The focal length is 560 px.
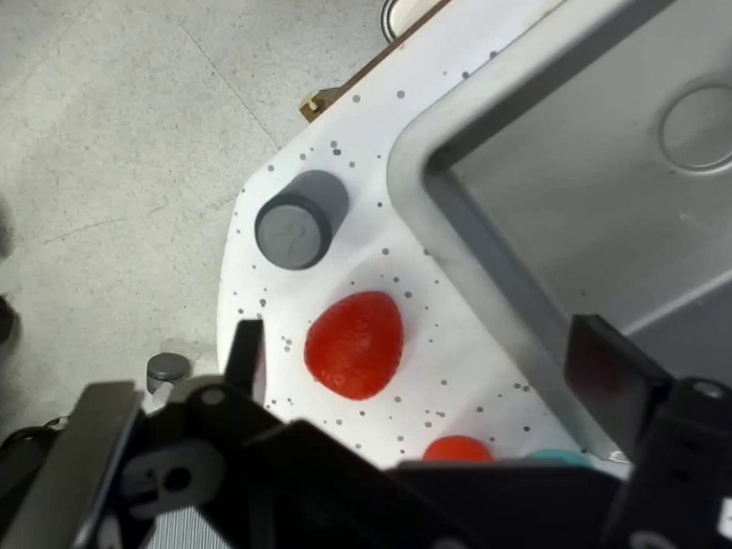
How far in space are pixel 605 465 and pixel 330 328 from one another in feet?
0.456

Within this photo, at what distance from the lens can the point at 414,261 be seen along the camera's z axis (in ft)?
0.821

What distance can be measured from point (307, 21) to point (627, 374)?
70.9 centimetres

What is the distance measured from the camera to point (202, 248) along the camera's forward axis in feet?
2.801

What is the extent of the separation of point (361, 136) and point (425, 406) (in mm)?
135

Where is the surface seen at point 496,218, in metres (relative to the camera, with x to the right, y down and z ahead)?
(0.067, -0.029, 0.296)

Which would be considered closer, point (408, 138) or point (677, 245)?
point (408, 138)

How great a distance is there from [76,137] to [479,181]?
2.442 feet

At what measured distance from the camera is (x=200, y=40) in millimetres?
757

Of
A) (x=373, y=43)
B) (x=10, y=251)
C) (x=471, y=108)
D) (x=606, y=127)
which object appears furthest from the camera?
(x=10, y=251)

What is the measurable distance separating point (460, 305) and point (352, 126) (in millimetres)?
92

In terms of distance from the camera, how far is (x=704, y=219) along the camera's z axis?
0.284 meters

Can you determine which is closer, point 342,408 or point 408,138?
point 408,138

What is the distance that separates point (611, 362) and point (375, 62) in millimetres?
150

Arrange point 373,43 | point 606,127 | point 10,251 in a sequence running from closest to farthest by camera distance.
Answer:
point 606,127
point 373,43
point 10,251

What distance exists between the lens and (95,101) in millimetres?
800

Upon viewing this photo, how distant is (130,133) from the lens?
0.808 metres

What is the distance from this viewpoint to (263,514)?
0.096 m

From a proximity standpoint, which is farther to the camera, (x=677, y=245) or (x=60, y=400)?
(x=60, y=400)

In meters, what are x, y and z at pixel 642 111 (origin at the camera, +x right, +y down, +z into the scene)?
(0.128, -0.076, 0.272)

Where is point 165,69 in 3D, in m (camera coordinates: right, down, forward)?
(-0.285, -0.291, 0.774)

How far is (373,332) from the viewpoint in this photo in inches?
9.57

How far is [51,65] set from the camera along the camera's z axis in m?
0.790
